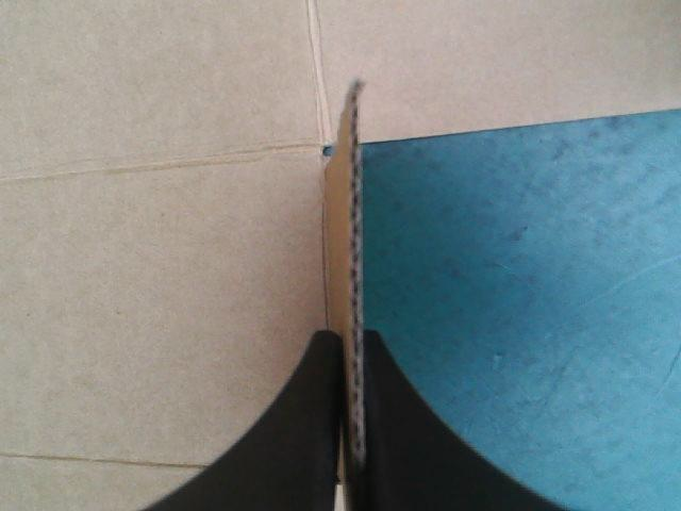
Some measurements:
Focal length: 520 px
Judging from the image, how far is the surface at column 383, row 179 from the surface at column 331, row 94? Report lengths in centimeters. 3.0 centimeters
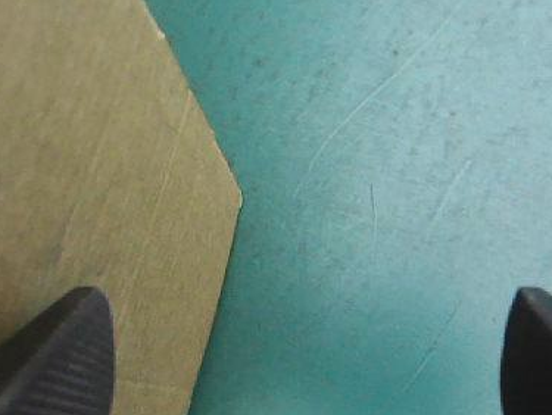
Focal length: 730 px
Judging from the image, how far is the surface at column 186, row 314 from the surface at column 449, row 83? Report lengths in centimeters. 12.6 centimeters
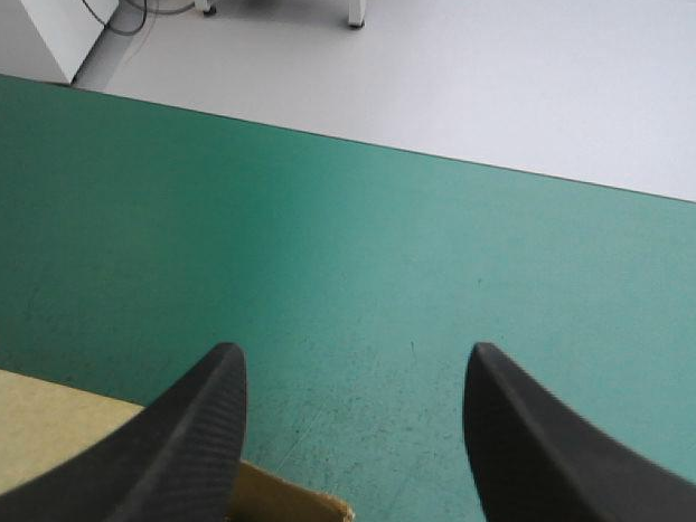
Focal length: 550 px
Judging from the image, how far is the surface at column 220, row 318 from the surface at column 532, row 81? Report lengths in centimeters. 79.5 centimeters
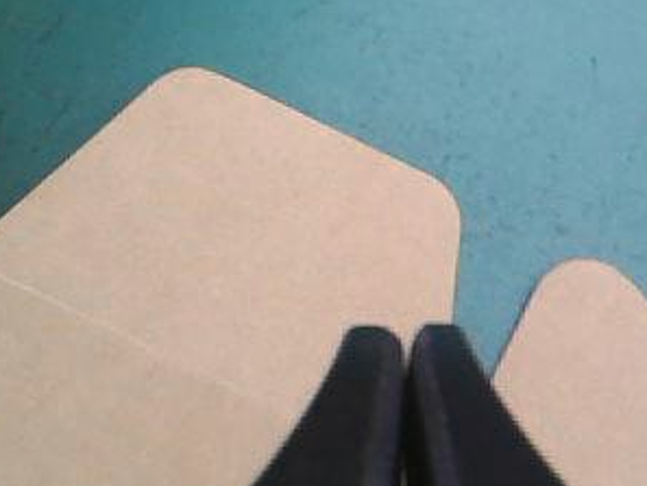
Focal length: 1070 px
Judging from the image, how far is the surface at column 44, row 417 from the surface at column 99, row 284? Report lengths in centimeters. 4.7 centimeters
